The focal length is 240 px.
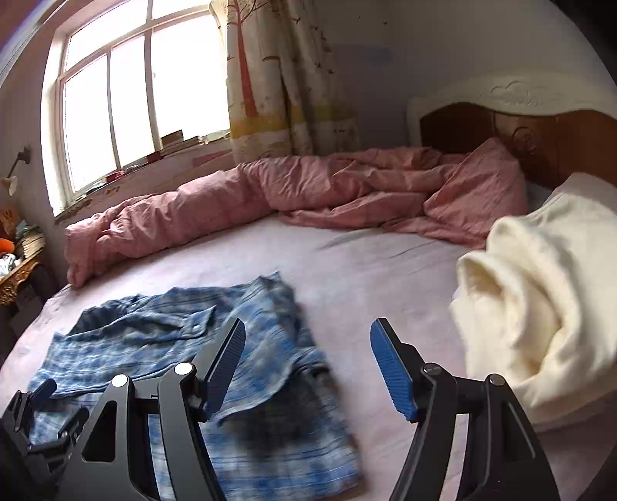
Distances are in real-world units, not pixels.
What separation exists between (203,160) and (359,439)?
1.16 metres

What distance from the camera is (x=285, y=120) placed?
0.88 metres

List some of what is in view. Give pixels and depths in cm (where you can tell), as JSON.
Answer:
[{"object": "bed", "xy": [366, 262], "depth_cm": 45.0}, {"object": "curtain", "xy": [278, 77], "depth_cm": 76.9}, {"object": "little side table", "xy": [17, 276]}, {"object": "big window", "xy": [135, 104]}, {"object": "wooden headboard", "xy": [540, 131]}, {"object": "cream garment", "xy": [540, 301]}]

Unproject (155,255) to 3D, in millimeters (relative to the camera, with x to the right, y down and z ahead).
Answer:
(-553, -16, 735)

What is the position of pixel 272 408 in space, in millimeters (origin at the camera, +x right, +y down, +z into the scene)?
(-35, 151, 205)

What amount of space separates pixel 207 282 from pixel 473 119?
1208 millimetres

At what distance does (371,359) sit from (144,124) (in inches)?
59.18

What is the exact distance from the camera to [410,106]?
1.07 metres

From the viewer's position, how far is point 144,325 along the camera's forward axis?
1.094 feet

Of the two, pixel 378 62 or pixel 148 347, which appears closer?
pixel 148 347

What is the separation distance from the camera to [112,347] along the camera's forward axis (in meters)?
0.31

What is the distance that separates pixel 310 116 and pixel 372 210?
61.2cm

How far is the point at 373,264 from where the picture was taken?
439 mm

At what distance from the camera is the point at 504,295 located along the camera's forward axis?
0.13m

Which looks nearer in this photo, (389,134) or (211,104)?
(211,104)

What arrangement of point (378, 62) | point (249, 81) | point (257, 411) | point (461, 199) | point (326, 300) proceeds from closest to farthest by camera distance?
1. point (257, 411)
2. point (326, 300)
3. point (461, 199)
4. point (249, 81)
5. point (378, 62)

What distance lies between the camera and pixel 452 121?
84.0 centimetres

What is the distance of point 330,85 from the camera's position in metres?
0.86
